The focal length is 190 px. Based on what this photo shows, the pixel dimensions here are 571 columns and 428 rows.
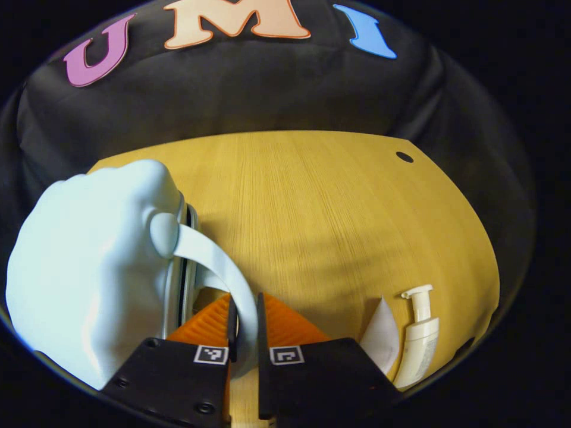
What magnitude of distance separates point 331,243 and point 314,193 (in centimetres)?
10.9

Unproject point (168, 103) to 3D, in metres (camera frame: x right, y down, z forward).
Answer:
(-0.256, -0.304, 0.312)

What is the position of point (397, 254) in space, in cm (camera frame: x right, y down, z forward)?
(16.8, 6.5, 24.0)

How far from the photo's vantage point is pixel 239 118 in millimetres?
407

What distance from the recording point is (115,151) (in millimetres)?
368

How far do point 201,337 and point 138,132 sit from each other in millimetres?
549

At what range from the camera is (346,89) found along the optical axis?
0.364 m

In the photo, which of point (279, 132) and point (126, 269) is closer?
point (126, 269)

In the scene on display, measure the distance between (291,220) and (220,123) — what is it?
0.340m

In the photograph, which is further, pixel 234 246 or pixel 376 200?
pixel 376 200

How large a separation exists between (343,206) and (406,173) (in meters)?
0.238

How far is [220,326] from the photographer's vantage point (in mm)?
84

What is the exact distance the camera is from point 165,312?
96mm

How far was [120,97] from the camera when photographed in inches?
9.50

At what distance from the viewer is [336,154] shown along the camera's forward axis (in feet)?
1.347

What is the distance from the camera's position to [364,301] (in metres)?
0.195

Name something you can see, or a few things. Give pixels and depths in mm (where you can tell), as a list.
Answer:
- wooden table (322, 202): 308 mm
- pale blue suitcase (90, 267)
- white pump bottle (420, 339)
- white tube (380, 336)

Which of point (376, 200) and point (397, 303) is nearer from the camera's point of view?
point (397, 303)
